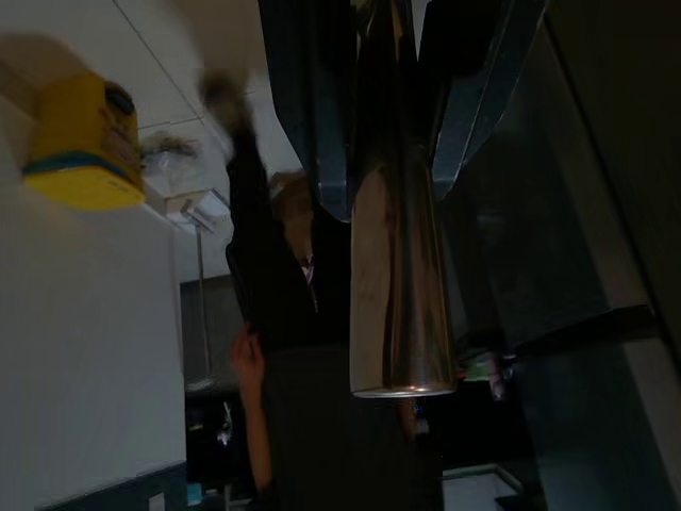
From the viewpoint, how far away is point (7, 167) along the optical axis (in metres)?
0.799

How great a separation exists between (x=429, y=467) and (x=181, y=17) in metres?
1.029

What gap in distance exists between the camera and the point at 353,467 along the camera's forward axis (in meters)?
0.862

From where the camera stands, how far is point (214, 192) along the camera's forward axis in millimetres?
1397

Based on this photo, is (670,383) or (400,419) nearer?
(670,383)

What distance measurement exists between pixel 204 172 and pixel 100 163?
491 mm

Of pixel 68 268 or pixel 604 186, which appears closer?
pixel 604 186

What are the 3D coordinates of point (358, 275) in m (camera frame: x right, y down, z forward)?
(0.003, 0.002, 0.071)

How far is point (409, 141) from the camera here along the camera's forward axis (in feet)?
0.236

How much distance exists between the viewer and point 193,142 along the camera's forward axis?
1.132m

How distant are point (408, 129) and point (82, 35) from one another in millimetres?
963

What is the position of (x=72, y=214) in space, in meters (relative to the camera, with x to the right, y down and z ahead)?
(-0.619, -0.112, 0.946)

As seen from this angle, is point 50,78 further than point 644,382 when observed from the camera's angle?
Yes

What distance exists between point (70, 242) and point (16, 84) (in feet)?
1.085

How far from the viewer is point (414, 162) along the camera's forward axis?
0.071 m

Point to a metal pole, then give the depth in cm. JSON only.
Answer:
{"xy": [396, 266], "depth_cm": 6.6}

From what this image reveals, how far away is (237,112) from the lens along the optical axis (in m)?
1.054

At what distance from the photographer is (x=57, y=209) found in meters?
0.902
